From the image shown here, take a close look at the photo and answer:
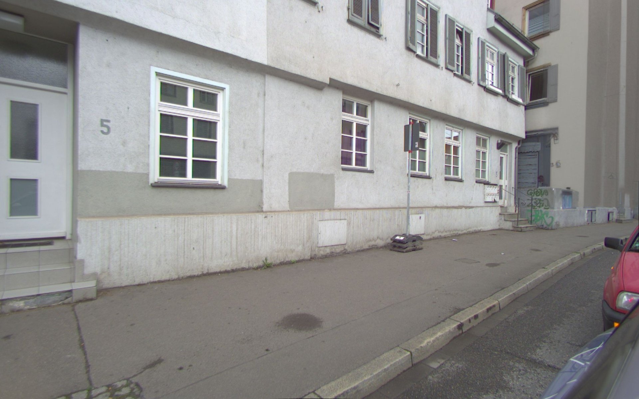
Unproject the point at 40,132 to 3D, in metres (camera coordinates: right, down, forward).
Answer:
(-3.97, -0.87, 4.76)

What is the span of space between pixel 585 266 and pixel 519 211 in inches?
261

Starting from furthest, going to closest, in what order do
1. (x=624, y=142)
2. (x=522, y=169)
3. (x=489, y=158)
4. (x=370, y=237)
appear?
(x=624, y=142)
(x=522, y=169)
(x=489, y=158)
(x=370, y=237)

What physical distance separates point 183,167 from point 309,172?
2.43 meters

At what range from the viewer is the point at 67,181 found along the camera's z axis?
16.1 ft

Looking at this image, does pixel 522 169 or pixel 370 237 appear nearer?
pixel 370 237

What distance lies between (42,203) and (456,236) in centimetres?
989

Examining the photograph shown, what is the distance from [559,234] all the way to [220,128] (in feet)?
37.2

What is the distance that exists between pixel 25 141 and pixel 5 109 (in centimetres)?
106

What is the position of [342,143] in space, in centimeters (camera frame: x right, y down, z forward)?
(65, -119, 780)

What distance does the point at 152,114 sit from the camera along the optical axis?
485 cm

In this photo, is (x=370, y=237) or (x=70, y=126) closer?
(x=70, y=126)

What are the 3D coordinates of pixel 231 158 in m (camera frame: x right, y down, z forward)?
(-1.44, -0.62, 5.66)

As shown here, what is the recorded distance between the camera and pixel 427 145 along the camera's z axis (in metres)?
9.70

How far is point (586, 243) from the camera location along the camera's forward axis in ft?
30.6

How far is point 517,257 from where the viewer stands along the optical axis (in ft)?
23.4

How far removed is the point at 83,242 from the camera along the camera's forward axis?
4199 millimetres

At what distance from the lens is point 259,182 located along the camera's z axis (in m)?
6.01

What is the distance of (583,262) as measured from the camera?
7.46 metres

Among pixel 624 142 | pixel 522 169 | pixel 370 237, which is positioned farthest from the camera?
pixel 624 142

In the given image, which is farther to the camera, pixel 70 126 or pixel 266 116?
pixel 266 116

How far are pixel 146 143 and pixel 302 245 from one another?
3198 mm

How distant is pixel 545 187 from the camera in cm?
1351
